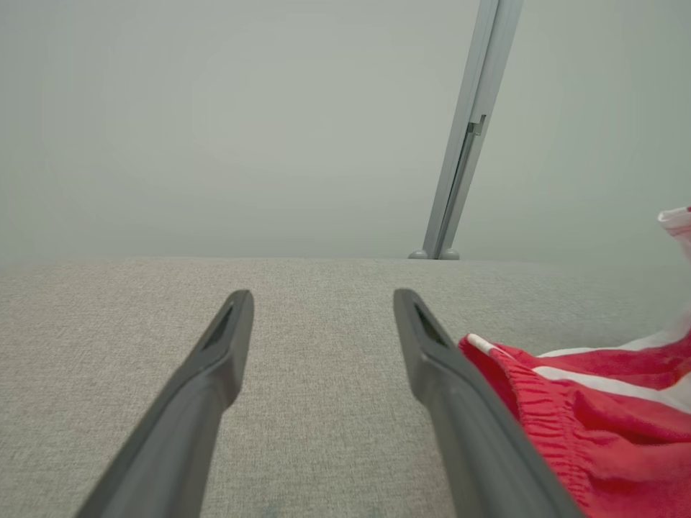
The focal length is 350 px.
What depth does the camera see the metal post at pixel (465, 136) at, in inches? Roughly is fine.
~26 inches

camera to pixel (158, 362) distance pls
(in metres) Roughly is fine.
~0.23 metres

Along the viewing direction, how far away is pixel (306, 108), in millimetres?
~582 millimetres

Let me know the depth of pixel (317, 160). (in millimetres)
~624 millimetres

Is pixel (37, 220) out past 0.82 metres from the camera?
No

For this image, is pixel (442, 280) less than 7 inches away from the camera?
No

